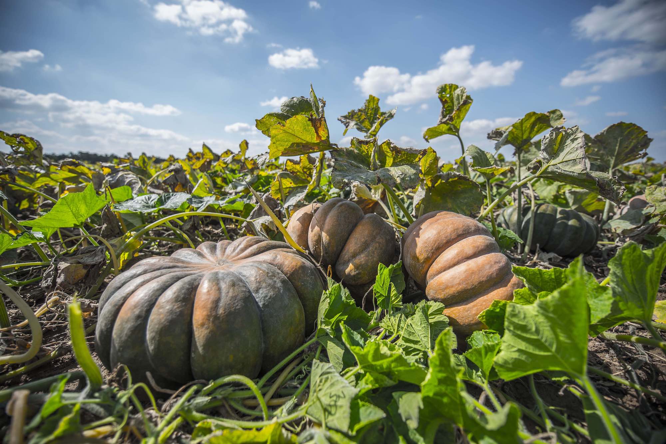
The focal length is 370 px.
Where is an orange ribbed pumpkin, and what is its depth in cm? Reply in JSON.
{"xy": [458, 266], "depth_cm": 73.4}
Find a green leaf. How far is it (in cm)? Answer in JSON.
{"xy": [546, 334], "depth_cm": 45.8}
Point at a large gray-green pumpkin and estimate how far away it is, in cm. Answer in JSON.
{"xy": [209, 312], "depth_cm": 59.3}
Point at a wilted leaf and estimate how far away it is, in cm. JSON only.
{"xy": [572, 163], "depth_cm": 79.8}
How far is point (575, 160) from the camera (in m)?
0.79
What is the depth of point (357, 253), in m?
0.83
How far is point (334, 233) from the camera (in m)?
0.85
